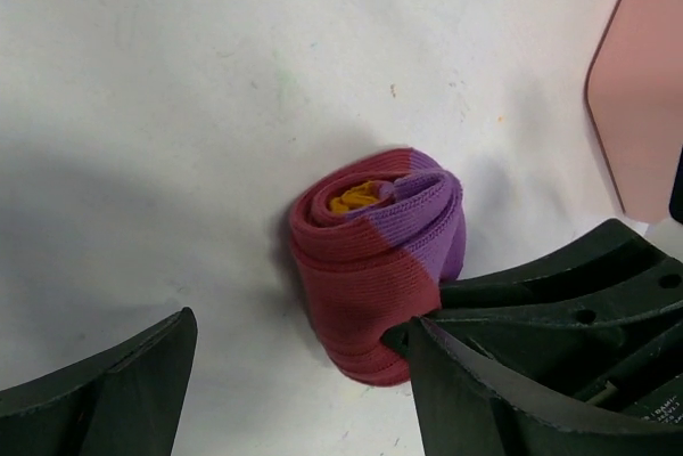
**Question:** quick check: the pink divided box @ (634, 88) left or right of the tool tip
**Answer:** right

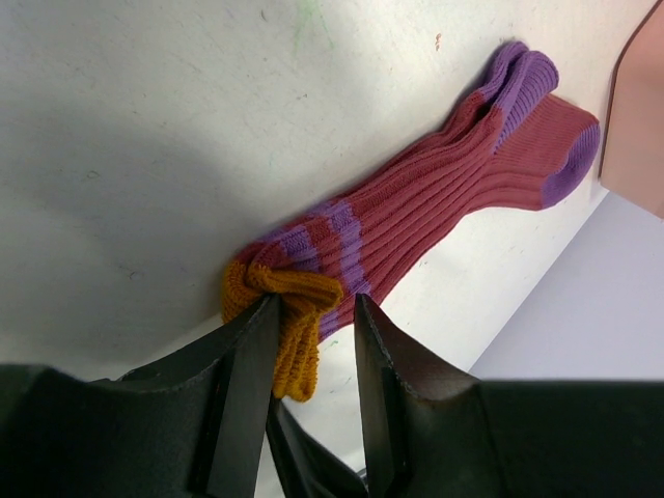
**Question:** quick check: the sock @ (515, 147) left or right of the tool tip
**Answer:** right

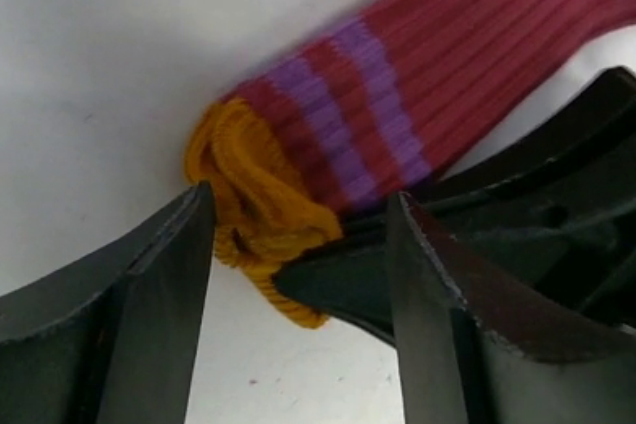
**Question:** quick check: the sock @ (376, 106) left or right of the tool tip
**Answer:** right

